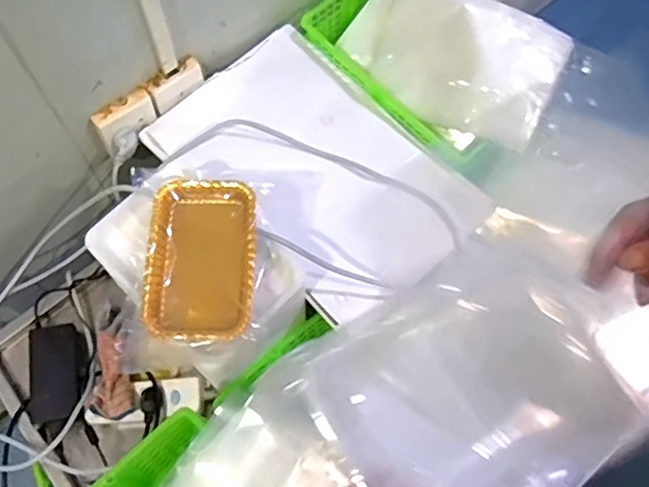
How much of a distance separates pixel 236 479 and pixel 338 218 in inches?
14.57

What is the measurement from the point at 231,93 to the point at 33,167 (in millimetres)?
300

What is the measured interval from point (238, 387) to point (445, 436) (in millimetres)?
400

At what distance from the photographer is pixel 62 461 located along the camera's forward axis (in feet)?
2.556

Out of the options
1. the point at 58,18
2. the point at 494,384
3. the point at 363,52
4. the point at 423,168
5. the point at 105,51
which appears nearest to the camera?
the point at 494,384

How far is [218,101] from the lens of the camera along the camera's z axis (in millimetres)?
901

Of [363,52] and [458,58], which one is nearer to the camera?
[458,58]

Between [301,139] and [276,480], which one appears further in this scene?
[301,139]

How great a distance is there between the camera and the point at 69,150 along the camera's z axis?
2.739ft

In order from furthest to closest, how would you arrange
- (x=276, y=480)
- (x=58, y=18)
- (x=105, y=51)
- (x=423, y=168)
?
(x=423, y=168), (x=105, y=51), (x=58, y=18), (x=276, y=480)

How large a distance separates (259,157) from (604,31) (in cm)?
155.0

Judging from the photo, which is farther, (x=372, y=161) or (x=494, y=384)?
(x=372, y=161)

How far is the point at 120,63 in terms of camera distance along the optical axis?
805 mm

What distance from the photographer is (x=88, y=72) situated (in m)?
0.786

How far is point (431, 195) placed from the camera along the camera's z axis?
854 mm

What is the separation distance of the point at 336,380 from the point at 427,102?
528mm

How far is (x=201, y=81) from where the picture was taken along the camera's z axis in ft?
2.934

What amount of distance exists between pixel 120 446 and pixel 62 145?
41.8 centimetres

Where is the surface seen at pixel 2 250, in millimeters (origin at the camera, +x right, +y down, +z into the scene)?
(-496, 11, 922)

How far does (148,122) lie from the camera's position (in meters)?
0.882

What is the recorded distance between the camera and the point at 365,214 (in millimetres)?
844

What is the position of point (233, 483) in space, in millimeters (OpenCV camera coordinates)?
(-90, 235, 602)

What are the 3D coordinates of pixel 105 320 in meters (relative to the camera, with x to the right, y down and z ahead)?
(-0.310, 0.110, 0.859)
